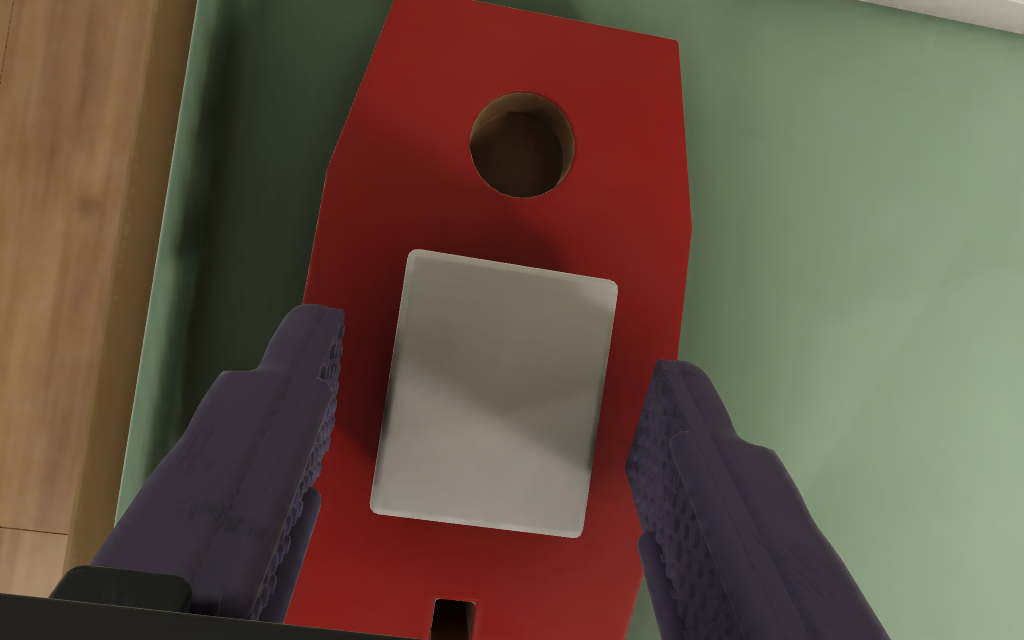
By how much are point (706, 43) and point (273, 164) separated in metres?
0.128

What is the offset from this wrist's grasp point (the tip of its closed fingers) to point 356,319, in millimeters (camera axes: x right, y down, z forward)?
(-32, -15, 16)

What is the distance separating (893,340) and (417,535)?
0.151 metres

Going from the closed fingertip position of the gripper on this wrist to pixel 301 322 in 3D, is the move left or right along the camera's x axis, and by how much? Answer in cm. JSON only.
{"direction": "left", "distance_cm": 3.4}

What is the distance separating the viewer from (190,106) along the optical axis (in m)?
0.183

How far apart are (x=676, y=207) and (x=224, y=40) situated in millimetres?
124

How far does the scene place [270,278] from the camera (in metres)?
0.200

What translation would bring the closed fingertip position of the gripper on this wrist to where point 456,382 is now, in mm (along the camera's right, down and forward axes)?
(-7, -3, -5)

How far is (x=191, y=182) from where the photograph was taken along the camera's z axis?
0.604 feet

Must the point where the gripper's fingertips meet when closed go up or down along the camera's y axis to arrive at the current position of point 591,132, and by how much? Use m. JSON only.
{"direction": "up", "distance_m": 0.060}

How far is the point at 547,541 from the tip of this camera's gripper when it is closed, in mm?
44

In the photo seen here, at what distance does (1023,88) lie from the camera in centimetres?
22.5

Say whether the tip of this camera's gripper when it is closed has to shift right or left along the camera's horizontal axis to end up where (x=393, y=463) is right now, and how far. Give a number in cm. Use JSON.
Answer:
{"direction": "left", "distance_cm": 2.0}

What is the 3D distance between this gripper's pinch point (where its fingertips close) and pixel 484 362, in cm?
0.8

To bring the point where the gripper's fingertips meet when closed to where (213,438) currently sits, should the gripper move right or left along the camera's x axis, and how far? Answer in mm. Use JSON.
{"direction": "left", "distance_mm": 36}

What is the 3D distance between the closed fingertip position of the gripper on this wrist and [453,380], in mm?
10

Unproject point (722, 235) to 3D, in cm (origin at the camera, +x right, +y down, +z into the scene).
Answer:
(6.1, -2.5, 21.4)

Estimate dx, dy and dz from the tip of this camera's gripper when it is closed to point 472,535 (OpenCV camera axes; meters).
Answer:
(-0.005, 0.035, 0.019)

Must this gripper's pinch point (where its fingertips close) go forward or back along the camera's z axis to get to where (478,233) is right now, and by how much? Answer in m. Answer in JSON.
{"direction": "forward", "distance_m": 0.020}

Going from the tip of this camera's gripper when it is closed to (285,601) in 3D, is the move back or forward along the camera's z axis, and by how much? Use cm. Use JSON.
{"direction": "back", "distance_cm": 4.6}
